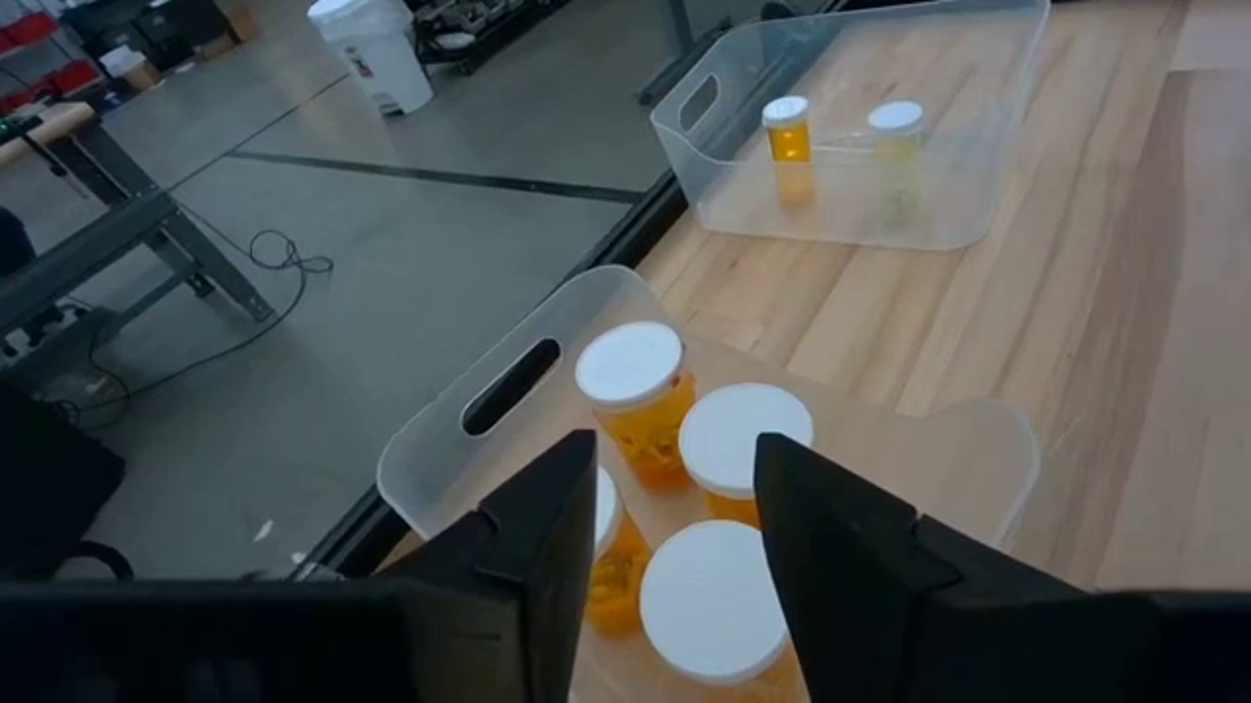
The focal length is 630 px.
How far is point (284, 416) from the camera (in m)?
1.928
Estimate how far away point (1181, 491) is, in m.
0.229
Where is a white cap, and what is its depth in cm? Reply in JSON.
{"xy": [745, 411], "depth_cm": 22.8}
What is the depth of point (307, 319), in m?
2.334
